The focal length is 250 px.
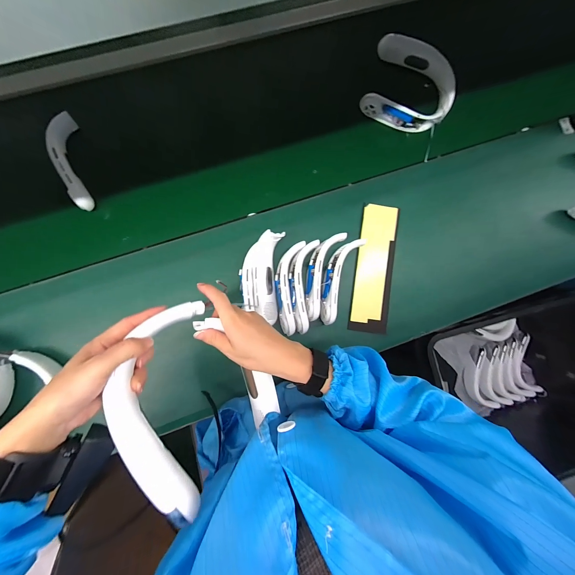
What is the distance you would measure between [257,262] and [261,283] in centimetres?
4.5

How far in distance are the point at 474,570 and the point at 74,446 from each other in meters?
0.328

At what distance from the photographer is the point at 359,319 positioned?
0.575 metres

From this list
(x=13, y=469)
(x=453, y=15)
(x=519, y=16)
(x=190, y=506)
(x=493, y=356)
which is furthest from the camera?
(x=493, y=356)

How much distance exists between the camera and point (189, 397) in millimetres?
542

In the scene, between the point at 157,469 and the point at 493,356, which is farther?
the point at 493,356

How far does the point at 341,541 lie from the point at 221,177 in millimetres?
616

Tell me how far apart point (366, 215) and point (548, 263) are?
1.556 feet

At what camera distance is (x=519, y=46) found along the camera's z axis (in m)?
0.687

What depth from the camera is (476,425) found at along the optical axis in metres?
0.243

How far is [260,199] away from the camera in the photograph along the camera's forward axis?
1.955 feet

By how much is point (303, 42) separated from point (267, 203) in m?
0.515

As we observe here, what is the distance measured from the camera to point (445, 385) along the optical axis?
94.8 centimetres

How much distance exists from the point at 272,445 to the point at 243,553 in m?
0.080

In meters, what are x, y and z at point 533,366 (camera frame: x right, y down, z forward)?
(1.014, 0.324, 1.016)

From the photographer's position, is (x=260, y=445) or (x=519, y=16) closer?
(x=260, y=445)

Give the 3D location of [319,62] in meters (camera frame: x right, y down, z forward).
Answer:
(0.094, -0.664, 0.726)

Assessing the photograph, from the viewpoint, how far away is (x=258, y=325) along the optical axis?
1.028 ft

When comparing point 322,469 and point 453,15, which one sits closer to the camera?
point 322,469

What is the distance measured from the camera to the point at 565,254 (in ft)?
2.048

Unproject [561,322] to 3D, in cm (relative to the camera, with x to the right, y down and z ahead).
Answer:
(93.4, 11.8, 83.8)

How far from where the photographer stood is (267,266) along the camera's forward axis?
0.533 metres

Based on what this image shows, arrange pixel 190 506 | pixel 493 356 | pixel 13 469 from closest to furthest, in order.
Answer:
pixel 13 469 → pixel 190 506 → pixel 493 356
